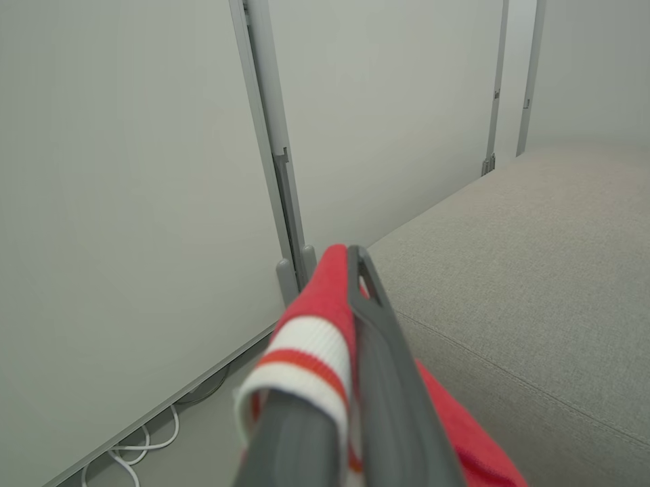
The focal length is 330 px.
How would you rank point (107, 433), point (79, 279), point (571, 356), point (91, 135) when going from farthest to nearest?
point (107, 433)
point (79, 279)
point (91, 135)
point (571, 356)

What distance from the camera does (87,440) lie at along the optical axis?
63.2cm

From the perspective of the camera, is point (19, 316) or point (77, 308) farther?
point (77, 308)

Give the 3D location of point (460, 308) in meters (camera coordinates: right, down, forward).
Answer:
(0.186, 0.088, 0.440)

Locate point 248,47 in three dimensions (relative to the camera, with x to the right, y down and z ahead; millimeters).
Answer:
(-142, -368, 616)

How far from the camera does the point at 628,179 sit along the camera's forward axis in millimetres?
673

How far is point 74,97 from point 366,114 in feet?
2.04

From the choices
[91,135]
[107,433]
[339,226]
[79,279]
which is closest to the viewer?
[91,135]

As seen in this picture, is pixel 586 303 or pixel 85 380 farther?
pixel 85 380

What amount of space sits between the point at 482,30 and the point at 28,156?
134.1 cm

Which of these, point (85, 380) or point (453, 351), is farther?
point (85, 380)

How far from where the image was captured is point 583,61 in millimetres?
1074

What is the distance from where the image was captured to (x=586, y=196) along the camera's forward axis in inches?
24.62

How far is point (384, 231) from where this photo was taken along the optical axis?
3.571ft

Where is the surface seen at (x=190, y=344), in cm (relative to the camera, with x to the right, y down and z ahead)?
(-27.8, 21.2, 72.5)

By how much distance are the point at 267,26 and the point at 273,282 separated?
55.0 cm

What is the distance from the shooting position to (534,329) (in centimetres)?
38.4

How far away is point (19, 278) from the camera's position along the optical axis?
0.50 m

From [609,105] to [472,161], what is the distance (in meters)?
0.52

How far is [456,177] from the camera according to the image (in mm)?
1322

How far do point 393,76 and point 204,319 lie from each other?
78.0cm

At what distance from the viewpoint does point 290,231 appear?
840 mm

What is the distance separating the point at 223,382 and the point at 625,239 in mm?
881
